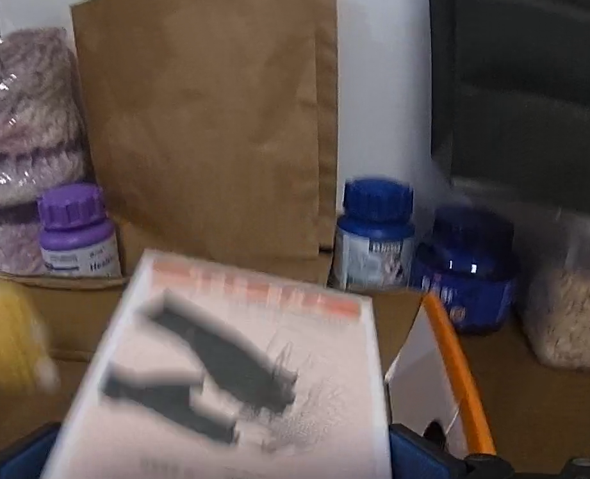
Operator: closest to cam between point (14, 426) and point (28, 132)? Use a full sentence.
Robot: Of point (28, 132) and point (14, 426), the one nearer the lens is point (14, 426).
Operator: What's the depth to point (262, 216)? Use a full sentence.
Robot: From the look of it, point (262, 216) is 13.6 inches from the camera.
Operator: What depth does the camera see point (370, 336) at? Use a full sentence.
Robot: Looking through the camera, point (370, 336) is about 6.3 inches away.
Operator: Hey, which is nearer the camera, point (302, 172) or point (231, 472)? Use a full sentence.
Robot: Of point (302, 172) and point (231, 472), the shallower in depth is point (231, 472).
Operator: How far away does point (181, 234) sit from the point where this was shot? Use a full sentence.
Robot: Seen from the camera, point (181, 234) lies at a depth of 14.4 inches.
